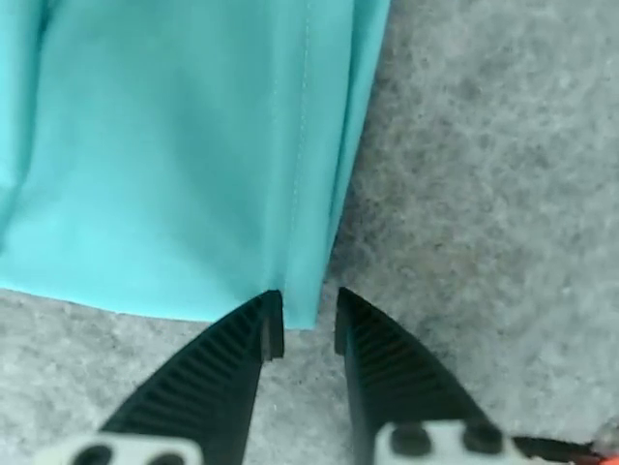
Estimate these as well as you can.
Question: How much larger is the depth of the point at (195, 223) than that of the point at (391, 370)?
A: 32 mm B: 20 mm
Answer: A

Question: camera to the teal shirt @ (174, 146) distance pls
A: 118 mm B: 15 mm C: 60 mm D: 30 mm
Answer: A

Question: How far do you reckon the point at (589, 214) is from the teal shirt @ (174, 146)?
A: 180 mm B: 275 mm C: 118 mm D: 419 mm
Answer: C

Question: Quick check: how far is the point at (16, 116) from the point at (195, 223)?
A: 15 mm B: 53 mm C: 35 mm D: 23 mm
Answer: B

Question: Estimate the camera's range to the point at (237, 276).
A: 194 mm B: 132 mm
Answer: B

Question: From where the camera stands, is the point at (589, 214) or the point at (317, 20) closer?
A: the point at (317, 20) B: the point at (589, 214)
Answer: A

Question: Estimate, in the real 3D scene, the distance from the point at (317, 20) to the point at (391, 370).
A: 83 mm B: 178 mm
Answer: A

